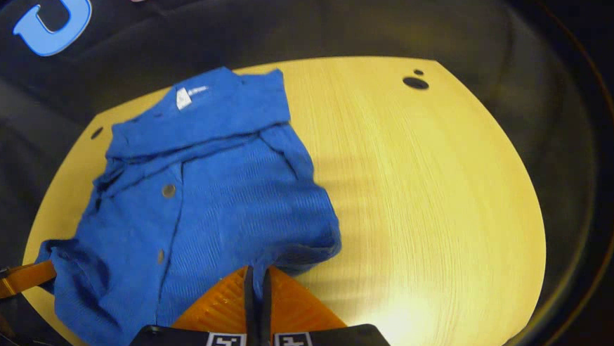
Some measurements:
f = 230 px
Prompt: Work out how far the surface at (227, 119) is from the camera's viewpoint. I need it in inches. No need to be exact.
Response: 13 inches or so.

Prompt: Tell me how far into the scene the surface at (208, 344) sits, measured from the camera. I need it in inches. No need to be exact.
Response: The surface at (208, 344) sits about 2 inches away.

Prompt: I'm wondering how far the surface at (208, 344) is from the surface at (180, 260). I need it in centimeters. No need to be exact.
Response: I get 18 centimeters.

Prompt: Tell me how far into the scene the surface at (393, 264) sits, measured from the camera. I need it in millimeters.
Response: Its depth is about 202 millimeters.

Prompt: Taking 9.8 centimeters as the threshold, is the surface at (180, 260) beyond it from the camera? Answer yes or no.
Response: Yes

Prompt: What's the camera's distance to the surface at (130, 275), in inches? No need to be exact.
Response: Roughly 7 inches.

